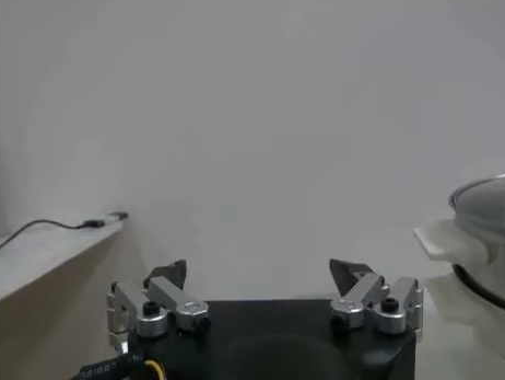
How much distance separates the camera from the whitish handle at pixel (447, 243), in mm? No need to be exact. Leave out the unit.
332
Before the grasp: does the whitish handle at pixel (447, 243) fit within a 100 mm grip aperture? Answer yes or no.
yes
